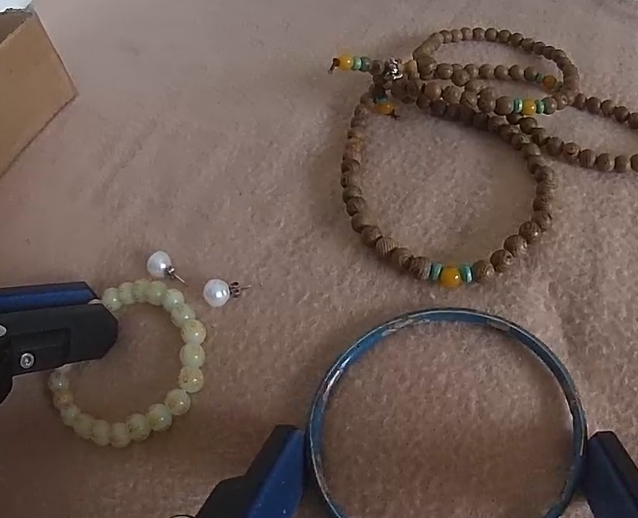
Say the depth of the point at (613, 333). Give it in m.
=> 0.115 meters, roughly.
is the point at (401, 188) behind the point at (400, 515) depth-wise
Yes or no?
=> Yes.
farther from camera: the point at (205, 427) than the point at (127, 241)? Yes or no?
=> No.
Tell me if the point at (148, 13) is nearer to the camera than 0.2 meters. Yes or no?
=> No.
Taking depth into account, what's the distance between the point at (127, 241) and the point at (400, 515) (m)?
=> It comes to 0.138 meters.
Give the depth of the point at (448, 148) relative to the camera. Give it in m.
=> Approximately 0.168 meters.
